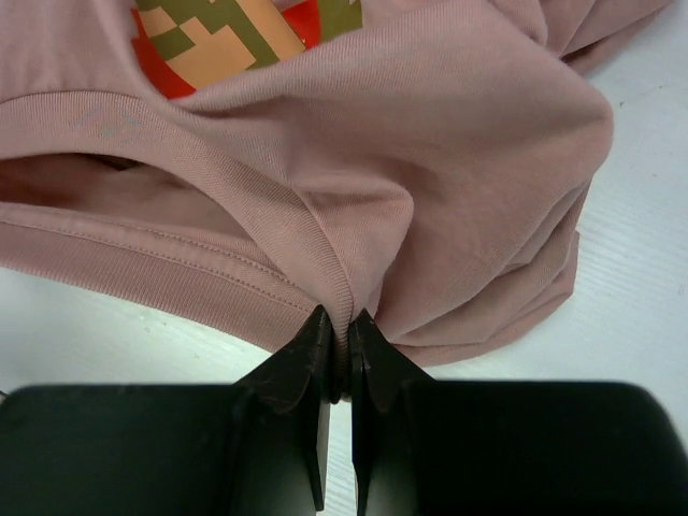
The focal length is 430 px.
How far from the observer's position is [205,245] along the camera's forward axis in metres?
0.146

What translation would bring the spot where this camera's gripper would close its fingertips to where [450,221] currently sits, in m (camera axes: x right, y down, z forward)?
(0.041, -0.034, 0.009)

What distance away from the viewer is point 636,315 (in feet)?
0.667

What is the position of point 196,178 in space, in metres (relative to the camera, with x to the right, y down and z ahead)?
(-0.053, -0.028, 0.156)

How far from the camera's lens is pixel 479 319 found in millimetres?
185

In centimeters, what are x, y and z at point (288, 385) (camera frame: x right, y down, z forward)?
(-1.0, 2.4, 8.0)

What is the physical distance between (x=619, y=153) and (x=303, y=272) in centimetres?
16.4

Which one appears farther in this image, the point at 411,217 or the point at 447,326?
the point at 447,326

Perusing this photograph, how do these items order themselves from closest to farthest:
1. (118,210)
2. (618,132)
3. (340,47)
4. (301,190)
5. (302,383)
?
(302,383) → (340,47) → (301,190) → (118,210) → (618,132)

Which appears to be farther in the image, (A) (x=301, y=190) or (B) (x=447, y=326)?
(B) (x=447, y=326)

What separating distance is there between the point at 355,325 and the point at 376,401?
0.054m

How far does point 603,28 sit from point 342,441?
231mm

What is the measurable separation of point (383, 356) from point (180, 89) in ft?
0.415

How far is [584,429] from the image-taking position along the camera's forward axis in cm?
3.1

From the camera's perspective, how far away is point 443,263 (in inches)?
6.28

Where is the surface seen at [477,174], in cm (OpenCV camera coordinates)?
(5.0, -3.0, 15.4)

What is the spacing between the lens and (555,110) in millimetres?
138

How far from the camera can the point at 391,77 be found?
0.124 meters

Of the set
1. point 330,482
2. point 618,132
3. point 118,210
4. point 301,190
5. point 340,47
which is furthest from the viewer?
point 330,482

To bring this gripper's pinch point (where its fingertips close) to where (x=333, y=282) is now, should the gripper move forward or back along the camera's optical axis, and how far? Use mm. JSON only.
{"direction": "back", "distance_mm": 24}

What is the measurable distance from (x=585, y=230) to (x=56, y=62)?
0.237m

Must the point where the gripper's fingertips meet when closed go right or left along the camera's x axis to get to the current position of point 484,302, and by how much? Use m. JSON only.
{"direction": "right", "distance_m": 0.063}

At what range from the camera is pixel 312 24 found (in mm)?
160

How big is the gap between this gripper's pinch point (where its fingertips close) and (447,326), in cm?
6.3

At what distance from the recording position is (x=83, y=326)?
0.788ft

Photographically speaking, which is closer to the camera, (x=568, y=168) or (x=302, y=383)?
(x=302, y=383)

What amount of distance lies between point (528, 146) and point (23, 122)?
0.618 ft
